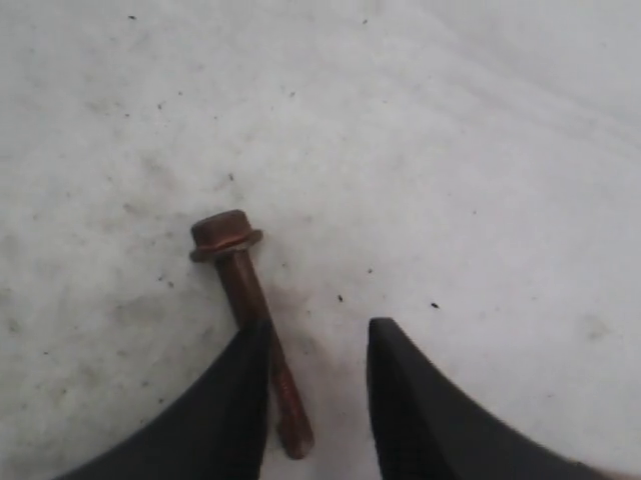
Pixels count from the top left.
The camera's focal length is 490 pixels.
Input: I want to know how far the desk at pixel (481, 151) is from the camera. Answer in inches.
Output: 6.0 inches
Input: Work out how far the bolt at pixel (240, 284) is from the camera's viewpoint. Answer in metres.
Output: 0.135 metres
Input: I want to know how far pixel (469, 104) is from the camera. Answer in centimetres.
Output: 15.0 centimetres
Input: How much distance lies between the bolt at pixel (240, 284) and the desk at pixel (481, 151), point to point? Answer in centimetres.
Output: 8.3 centimetres
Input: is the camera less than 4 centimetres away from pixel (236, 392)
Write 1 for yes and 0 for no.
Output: 0
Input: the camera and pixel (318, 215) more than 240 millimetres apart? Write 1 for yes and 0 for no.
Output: 0
